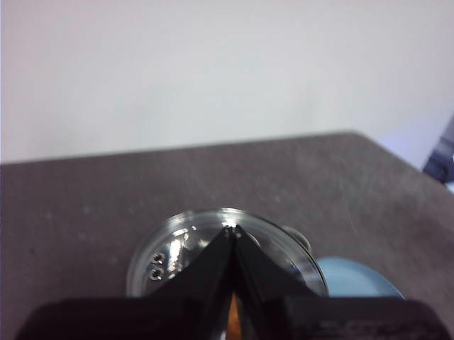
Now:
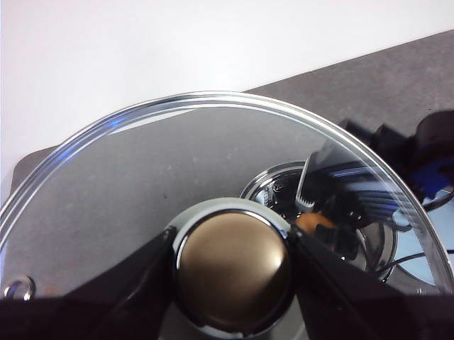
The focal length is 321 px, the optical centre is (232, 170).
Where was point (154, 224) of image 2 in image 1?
[9, 287]
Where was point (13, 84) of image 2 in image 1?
out of view
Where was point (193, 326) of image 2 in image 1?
moved
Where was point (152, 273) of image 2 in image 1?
on the gripper
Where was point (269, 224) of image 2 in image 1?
moved
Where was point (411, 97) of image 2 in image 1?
[320, 175]
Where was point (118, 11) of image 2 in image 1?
[27, 24]
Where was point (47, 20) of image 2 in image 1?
out of view
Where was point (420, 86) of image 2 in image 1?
[326, 168]
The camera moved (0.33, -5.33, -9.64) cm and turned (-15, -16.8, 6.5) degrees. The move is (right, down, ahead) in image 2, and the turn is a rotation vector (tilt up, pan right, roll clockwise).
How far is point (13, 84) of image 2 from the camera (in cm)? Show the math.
Match in image 1: out of view, so can't triangulate
Depth ≈ 72.8 cm
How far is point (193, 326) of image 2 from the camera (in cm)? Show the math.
Match in image 1: it moved, so can't triangulate
Depth ≈ 10.3 cm
